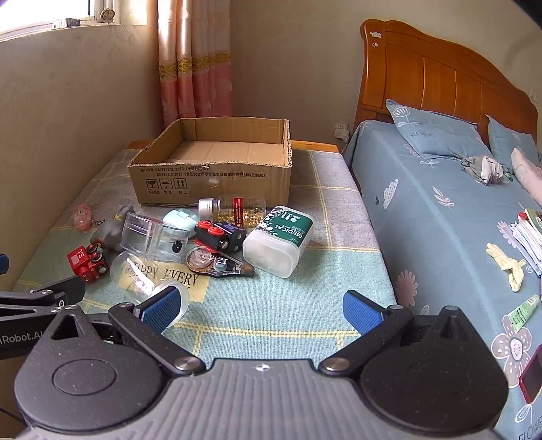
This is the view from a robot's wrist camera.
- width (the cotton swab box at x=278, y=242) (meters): 0.064
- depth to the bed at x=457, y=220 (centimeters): 57.7
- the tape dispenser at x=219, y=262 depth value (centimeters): 30.1
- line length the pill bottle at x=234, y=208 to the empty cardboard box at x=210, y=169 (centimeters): 6.8
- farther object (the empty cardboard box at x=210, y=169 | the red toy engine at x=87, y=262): empty cardboard box
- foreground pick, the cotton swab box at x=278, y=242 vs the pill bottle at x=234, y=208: cotton swab box
